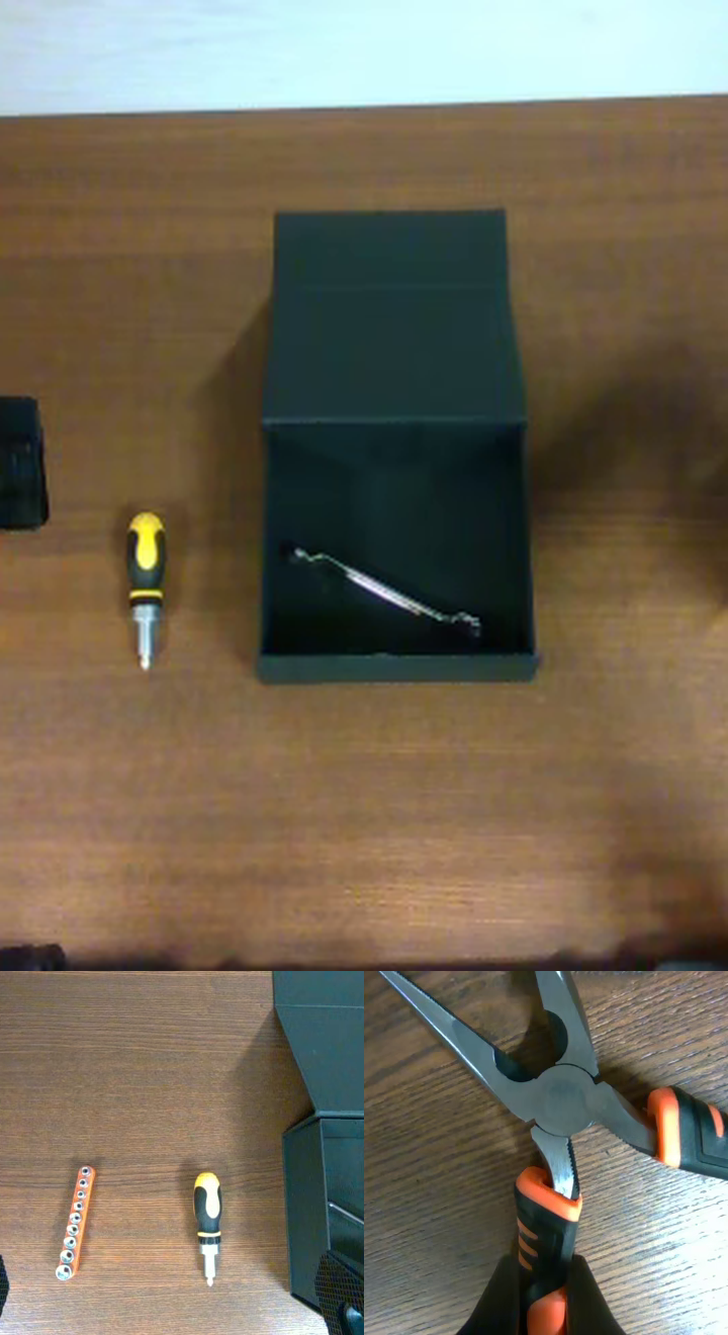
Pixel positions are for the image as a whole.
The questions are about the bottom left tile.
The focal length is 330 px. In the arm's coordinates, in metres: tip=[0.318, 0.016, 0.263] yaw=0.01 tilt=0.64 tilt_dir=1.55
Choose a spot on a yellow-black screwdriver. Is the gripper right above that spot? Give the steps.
Yellow-black screwdriver: at (209, 1219)
Spot straight below the gripper: (157, 1228)
Offset right in the picture ~ 0.053 m
Offset up in the picture ~ 0.010 m
Picture right, in the arm's axes = (cos(yaw), sin(yaw)) = (cos(0.01), sin(0.01)) = (1.000, 0.010)
Picture up, in the arm's axes = (-sin(yaw), cos(yaw)) = (-0.010, 1.000)
Move = offset right * picture right + offset up * picture up = 0.053 * (1.000, 0.010) + 0.010 * (-0.010, 1.000) = (0.053, 0.011) m
New position = tip + move = (0.318, 0.016) + (0.053, 0.011) = (0.371, 0.027) m
Length of the move = sqrt(0.053**2 + 0.011**2) = 0.054 m
Lined up (within 0.02 m)? 0.054 >= 0.02, so no
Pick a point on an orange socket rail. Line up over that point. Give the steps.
Orange socket rail: at (77, 1222)
Spot straight below the gripper: (157, 1228)
Offset right in the picture ~ -0.085 m
Offset up in the picture ~ 0.007 m
Picture right, in the arm's axes = (cos(yaw), sin(yaw)) = (cos(0.01), sin(0.01)) = (1.000, 0.010)
Picture up, in the arm's axes = (-sin(yaw), cos(yaw)) = (-0.010, 1.000)
Move = offset right * picture right + offset up * picture up = -0.085 * (1.000, 0.010) + 0.007 * (-0.010, 1.000) = (-0.085, 0.006) m
New position = tip + move = (0.318, 0.016) + (-0.085, 0.006) = (0.233, 0.022) m
Length of the move = sqrt((-0.085)**2 + 0.006**2) = 0.085 m
Lined up before the move (within 0.02 m)? 0.085 >= 0.02, so no
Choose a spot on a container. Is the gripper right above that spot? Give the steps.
Container: at (303, 1214)
Spot straight below the gripper: (157, 1228)
Offset right in the picture ~ 0.148 m
Offset up in the picture ~ 0.017 m
Picture right, in the arm's axes = (cos(yaw), sin(yaw)) = (cos(0.01), sin(0.01)) = (1.000, 0.010)
Picture up, in the arm's axes = (-sin(yaw), cos(yaw)) = (-0.010, 1.000)
Move = offset right * picture right + offset up * picture up = 0.148 * (1.000, 0.010) + 0.017 * (-0.010, 1.000) = (0.148, 0.018) m
New position = tip + move = (0.318, 0.016) + (0.148, 0.018) = (0.466, 0.034) m
Length of the move = sqrt(0.148**2 + 0.018**2) = 0.149 m
Lined up (within 0.02 m)? 0.149 >= 0.02, so no
